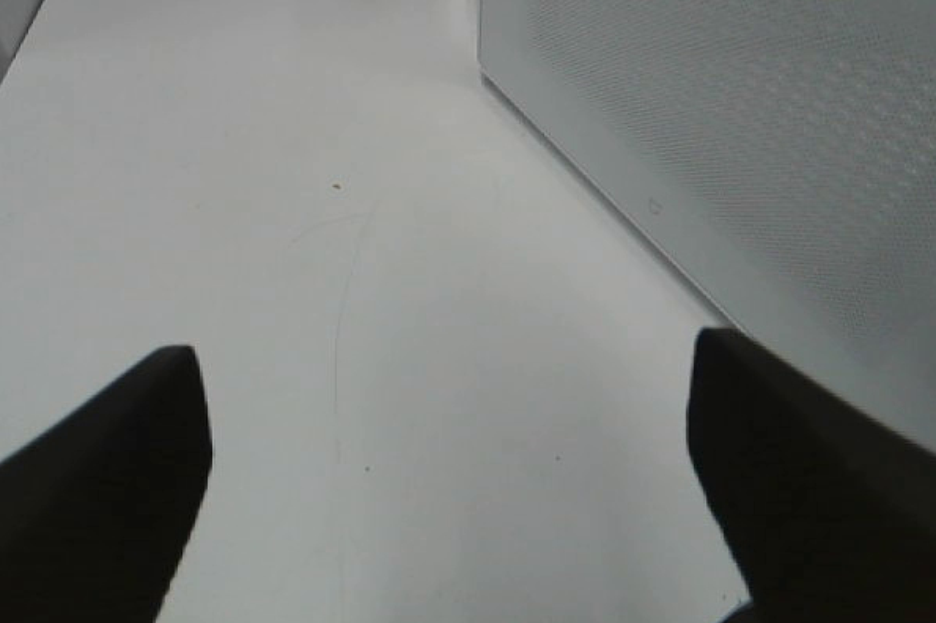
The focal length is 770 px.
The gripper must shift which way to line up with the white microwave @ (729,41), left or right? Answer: right
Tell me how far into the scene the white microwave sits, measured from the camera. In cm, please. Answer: 33.8 cm
